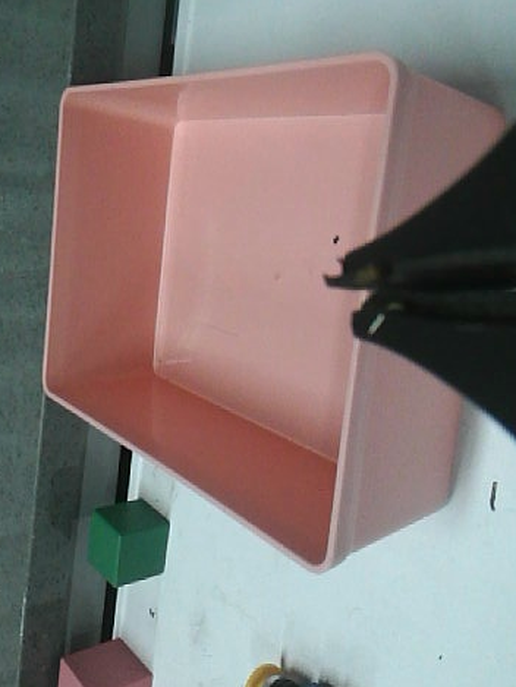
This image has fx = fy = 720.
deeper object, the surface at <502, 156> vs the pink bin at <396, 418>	The pink bin at <396, 418>.
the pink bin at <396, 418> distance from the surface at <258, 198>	21.9 centimetres.
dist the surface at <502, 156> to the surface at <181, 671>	61.8 centimetres.
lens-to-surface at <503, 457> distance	38.9 centimetres.
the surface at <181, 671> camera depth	61.3 centimetres.
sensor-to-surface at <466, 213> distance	8.0 centimetres.
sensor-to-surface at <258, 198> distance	51.2 centimetres.
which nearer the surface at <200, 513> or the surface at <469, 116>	The surface at <469, 116>.
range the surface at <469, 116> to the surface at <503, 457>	17.4 centimetres.
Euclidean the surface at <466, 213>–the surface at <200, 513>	53.0 centimetres.
